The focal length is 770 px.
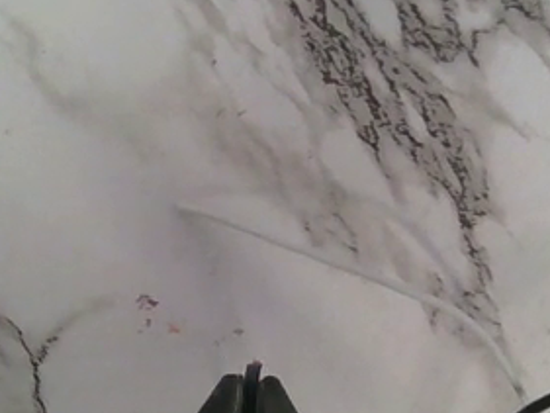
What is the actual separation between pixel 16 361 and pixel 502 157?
117 millimetres

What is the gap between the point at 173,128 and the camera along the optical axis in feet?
0.519

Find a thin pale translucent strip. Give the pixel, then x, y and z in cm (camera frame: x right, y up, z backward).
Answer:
(386,282), at (2.5, -1.7, -17.1)

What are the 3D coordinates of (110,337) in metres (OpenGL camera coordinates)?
(-0.033, -0.026, -0.152)

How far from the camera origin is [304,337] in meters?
0.164

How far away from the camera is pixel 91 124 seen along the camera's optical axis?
0.153m

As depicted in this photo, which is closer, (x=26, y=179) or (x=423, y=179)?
(x=26, y=179)

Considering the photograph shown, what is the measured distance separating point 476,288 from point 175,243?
0.235 feet

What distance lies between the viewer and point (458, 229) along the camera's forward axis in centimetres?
17.8

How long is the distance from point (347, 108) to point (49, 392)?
0.086 meters

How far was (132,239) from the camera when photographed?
6.07 inches

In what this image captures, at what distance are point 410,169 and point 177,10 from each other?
0.199 feet

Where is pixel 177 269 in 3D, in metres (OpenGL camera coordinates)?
(-0.020, -0.013, -0.157)

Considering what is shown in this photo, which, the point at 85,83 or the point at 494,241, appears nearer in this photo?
the point at 85,83

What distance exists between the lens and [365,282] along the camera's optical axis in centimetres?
17.0

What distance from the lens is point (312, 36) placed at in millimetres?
169

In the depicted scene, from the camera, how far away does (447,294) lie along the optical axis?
0.176 metres
